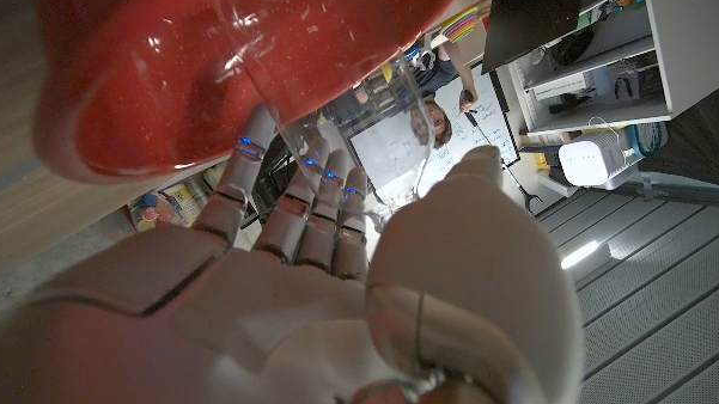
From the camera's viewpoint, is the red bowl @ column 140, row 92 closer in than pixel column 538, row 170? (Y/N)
Y

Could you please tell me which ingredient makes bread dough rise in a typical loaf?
Yeast

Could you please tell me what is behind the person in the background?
A whiteboard with writing

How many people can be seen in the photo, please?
One

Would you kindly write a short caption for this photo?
A robot hand at work indoors

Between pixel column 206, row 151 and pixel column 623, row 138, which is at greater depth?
pixel column 623, row 138

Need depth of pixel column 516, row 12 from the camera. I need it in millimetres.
693 millimetres

